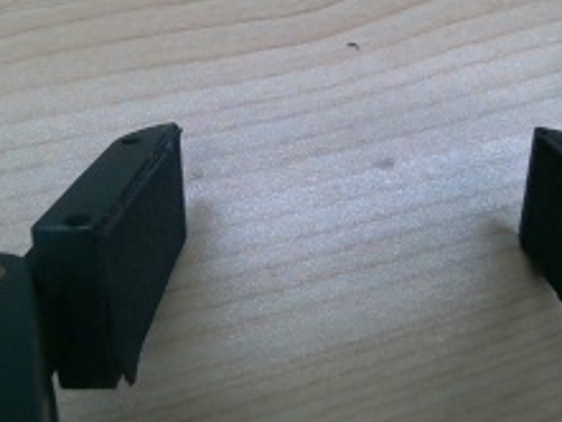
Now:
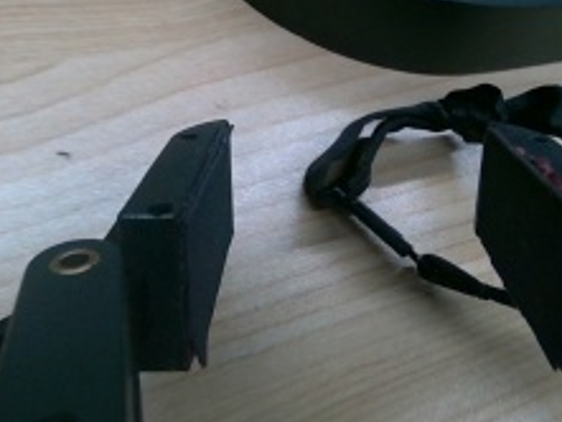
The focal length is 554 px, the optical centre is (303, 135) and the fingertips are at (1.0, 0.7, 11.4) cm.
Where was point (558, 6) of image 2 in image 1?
out of view
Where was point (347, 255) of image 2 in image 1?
out of view
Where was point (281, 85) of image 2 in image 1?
out of view
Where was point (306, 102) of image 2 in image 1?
out of view
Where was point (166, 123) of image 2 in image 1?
[445, 19]
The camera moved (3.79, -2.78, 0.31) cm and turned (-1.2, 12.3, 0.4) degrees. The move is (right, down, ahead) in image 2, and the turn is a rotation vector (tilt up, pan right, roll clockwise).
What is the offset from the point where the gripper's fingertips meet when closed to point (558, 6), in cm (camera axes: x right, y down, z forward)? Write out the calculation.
Same point in image 1: out of view, so can't triangulate
Depth by eye ≈ 13.6 cm
Right of the camera = (x − centre x) × depth ÷ focal length = (558 − 303) × 13.6 ÷ 554 = 6.3 cm
Down from the camera = (y − centre y) × depth ÷ focal length = (6 − 135) × 13.6 ÷ 554 = -3.2 cm
Offset = (right, down, depth) − fingertips = (6.3, -3.2, 13.6) − (1.0, 0.7, 11.4) = (5.3, -3.9, 2.2) cm
Between the fingers? no
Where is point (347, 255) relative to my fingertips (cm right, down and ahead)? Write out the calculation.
Same point in image 1: out of view, so can't triangulate
Depth by eye ≈ 12.5 cm
Right of the camera = (x − centre x) × depth ÷ focal length = (347 − 303) × 12.5 ÷ 554 = 1.0 cm
Down from the camera = (y − centre y) × depth ÷ focal length = (255 − 135) × 12.5 ÷ 554 = 2.7 cm
Offset = (right, down, depth) − fingertips = (1.0, 2.7, 12.5) − (1.0, 0.7, 11.4) = (0.0, 2.0, 1.1) cm
Between the fingers? no
